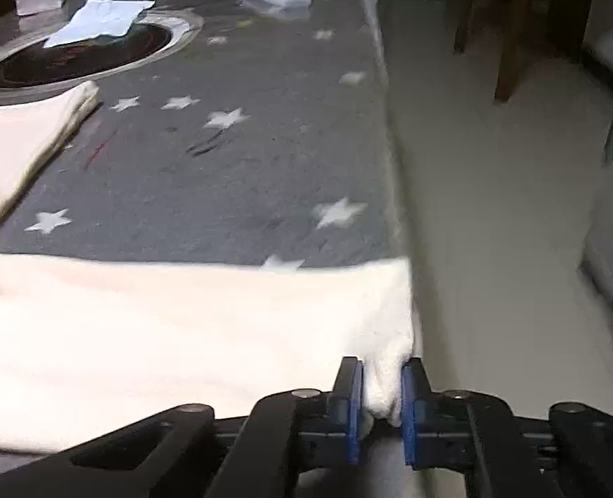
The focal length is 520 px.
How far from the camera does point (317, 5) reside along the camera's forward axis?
649 millimetres

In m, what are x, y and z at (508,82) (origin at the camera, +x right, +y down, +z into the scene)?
(0.888, -0.753, 2.098)

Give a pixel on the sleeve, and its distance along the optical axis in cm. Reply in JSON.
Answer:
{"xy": [372, 314], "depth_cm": 17.4}

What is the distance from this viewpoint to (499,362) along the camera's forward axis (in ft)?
3.35

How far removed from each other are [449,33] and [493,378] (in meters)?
2.69

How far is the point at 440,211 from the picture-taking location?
57.52 inches

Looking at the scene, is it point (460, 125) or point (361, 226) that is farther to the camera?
point (460, 125)

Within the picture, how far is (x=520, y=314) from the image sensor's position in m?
1.14

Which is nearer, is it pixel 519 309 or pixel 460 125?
pixel 519 309

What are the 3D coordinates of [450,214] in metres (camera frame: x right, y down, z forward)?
(0.417, -0.101, 1.453)

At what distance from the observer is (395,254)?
0.23 metres

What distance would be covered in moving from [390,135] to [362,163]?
4.8 centimetres

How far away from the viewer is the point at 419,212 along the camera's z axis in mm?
1463

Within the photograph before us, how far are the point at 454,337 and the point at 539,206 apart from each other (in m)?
0.66

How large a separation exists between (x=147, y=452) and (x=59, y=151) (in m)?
0.30

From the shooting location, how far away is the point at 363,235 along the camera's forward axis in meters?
0.25

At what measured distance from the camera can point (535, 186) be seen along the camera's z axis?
1.59m

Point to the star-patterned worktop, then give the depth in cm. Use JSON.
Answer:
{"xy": [240, 155], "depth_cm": 30.8}

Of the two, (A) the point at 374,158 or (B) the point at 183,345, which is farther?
(A) the point at 374,158
